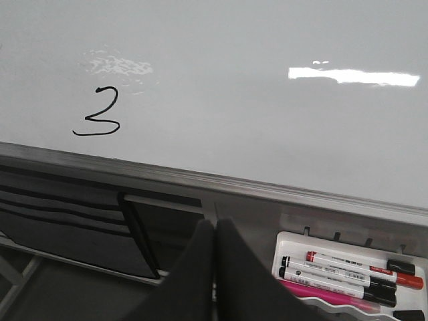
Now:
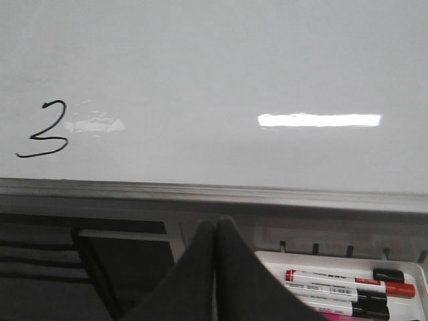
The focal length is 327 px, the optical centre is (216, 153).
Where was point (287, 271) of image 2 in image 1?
[309, 252]
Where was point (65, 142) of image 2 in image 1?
[118, 125]
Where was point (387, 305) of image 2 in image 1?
[395, 293]
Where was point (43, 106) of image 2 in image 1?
[96, 91]
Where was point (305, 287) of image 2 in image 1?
[323, 269]
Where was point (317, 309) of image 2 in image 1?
[332, 289]
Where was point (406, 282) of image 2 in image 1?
[416, 275]
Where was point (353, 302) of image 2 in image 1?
[365, 287]
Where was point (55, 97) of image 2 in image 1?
[108, 83]
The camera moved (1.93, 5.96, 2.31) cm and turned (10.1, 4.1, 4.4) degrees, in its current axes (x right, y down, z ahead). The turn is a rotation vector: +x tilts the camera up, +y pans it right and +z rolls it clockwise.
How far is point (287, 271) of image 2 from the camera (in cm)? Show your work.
In image 1: (309, 252)
Lens distortion: small
Without the rotation = (309, 252) rotated by (-10.1, -4.1, -4.4) degrees = (300, 309)
Shift in y = 309 − 271 = 38 px
Pixels from centre = 309 − 153 = 156 px
Depth = (focal length × move down − pixels from centre × move ahead) ÷ shift = (327 × 5.96 − 156 × 2.31) ÷ 38 = (1948.92 − 360.36) ÷ 38 = 1588.56 ÷ 38 = 41.8 cm
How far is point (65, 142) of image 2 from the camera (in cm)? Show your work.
In image 1: (118, 125)
Lens distortion: small
Without the rotation = (118, 125) rotated by (-10.1, -4.1, -4.4) degrees = (92, 192)
Shift in y = 192 − 142 = 50 px
Pixels from centre = 192 − 153 = 39 px
Depth = (focal length × move down − pixels from centre × move ahead) ÷ shift = (327 × 5.96 − 39 × 2.31) ÷ 50 = (1948.92 − 90.09) ÷ 50 = 1858.83 ÷ 50 = 37.2 cm
